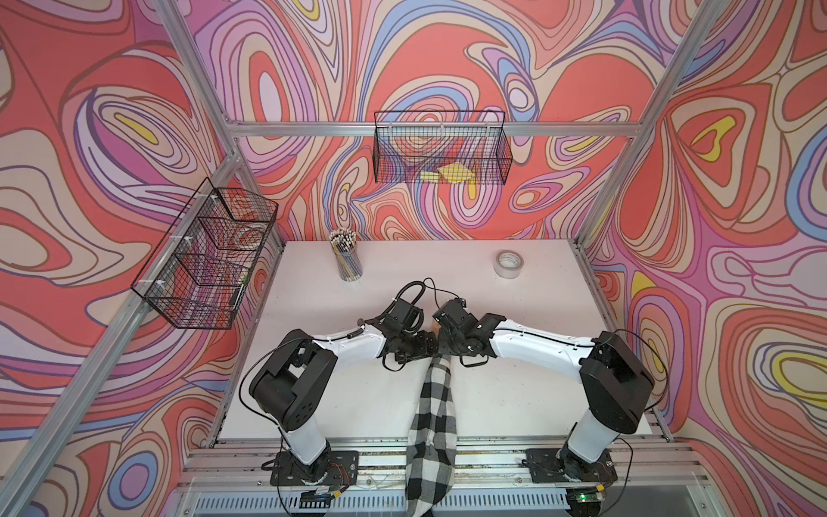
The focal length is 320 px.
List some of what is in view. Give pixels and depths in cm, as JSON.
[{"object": "yellow sticky notes", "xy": [455, 172], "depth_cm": 92.6}]
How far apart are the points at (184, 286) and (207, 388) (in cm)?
30.2
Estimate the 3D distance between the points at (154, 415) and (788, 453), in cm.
123.6
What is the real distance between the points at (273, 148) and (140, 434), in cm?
79.3
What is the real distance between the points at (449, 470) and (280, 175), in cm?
98.8
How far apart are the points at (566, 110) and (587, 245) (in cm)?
54.5
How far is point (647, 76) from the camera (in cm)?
82.7
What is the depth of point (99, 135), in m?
0.557
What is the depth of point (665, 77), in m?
0.814
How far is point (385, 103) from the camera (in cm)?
88.9
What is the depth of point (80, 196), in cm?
52.6
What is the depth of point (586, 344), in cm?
50.0
